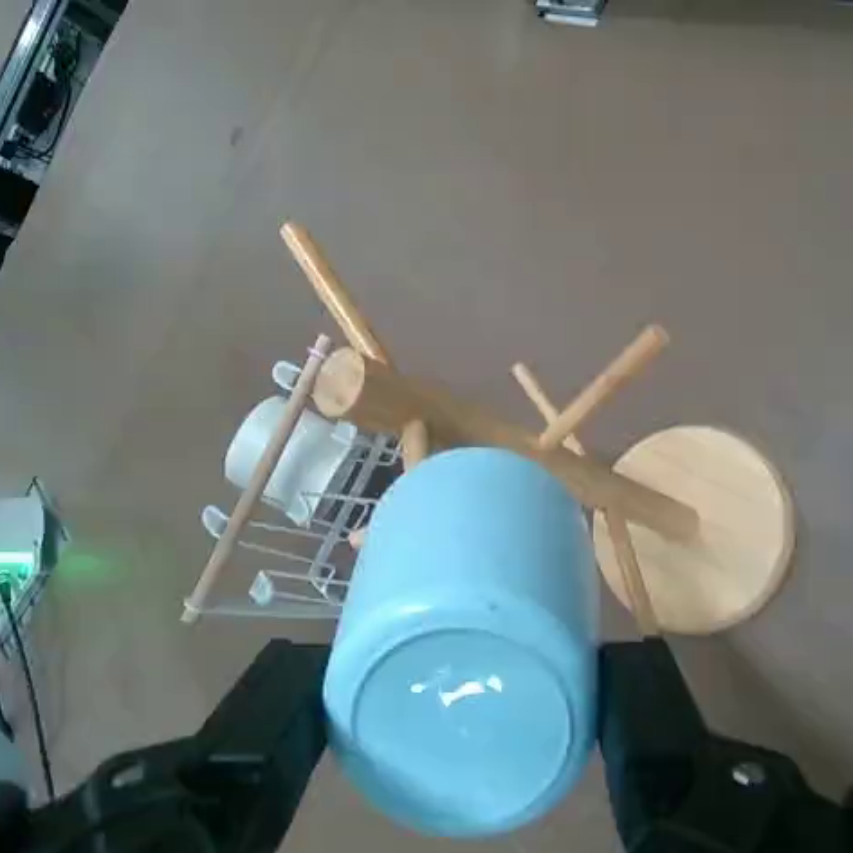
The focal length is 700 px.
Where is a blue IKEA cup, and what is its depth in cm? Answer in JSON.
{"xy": [462, 666], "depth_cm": 11.8}
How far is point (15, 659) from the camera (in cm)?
104.3
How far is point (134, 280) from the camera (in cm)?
111.3
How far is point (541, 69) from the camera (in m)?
0.707
